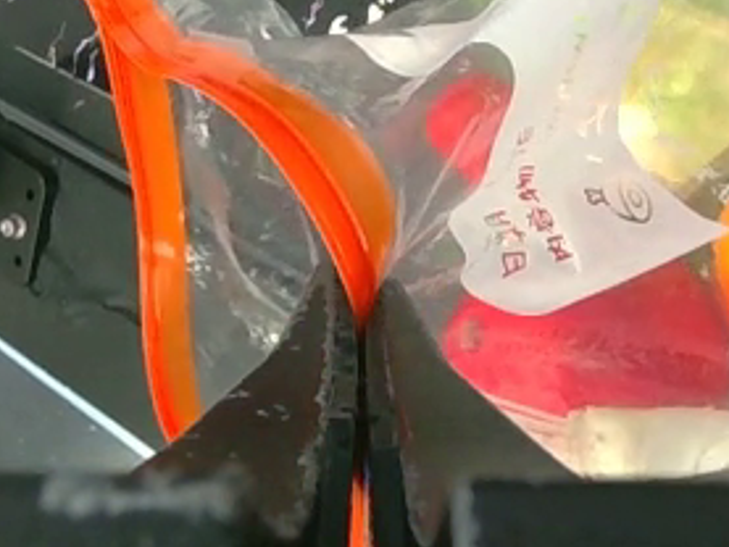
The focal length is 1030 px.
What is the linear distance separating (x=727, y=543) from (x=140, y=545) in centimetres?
1.9

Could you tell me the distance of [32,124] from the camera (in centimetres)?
55.7

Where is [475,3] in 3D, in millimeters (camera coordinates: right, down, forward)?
(44, -107, 399)

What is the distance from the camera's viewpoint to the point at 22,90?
561 mm

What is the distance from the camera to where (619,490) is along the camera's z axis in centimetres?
3.5

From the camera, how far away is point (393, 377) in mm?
103

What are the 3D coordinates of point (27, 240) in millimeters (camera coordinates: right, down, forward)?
(-184, -19, 565)

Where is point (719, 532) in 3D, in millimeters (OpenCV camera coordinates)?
(12, 8, 34)

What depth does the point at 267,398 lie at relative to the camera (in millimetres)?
99

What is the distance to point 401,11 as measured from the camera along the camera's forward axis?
0.415 metres

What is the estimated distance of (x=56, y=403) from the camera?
586mm

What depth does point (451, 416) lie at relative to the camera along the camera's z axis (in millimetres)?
94

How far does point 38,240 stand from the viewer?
56.2 centimetres
